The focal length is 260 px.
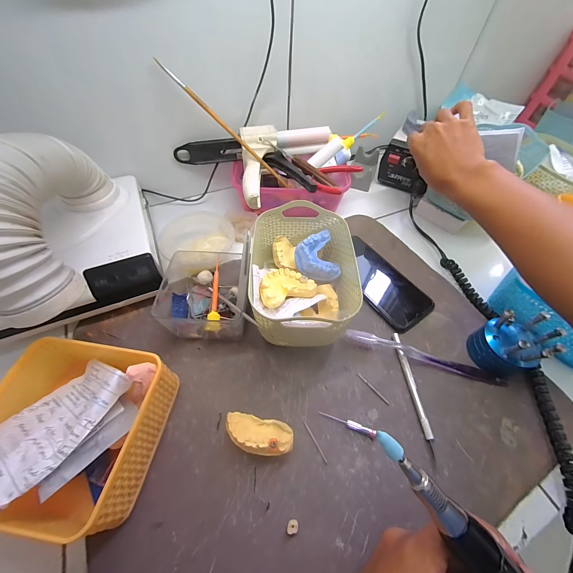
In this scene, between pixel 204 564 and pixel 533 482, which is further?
pixel 533 482

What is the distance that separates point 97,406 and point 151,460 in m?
0.075

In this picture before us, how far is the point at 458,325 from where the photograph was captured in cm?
34.7

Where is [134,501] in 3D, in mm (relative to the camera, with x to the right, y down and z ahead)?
(-130, 184, 222)

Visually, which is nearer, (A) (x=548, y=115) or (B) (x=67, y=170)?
(B) (x=67, y=170)

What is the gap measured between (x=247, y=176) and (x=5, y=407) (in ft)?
1.187

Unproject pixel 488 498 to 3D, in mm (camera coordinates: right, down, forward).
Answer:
(187, 196, 241)

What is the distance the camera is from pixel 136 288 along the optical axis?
0.314 m

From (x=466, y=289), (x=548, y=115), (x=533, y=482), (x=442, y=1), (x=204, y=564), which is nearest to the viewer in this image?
(x=204, y=564)

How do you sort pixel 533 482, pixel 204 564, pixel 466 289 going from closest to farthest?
pixel 204 564 → pixel 533 482 → pixel 466 289

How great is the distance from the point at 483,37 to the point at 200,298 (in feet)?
2.358

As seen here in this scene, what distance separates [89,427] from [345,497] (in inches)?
8.93

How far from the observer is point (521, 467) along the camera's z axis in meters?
0.255

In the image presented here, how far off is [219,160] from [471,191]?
373 millimetres

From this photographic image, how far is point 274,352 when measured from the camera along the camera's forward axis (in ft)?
1.035

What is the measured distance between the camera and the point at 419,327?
34.3cm

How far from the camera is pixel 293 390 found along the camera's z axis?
29.0 cm

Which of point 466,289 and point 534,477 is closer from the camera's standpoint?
point 534,477

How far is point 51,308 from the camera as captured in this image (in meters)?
0.215

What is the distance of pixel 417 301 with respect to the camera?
0.357 m

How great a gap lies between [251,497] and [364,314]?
0.236m

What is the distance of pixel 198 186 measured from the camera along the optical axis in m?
0.521

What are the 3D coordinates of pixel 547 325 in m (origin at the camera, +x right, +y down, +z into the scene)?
(0.279, 0.042, 0.279)
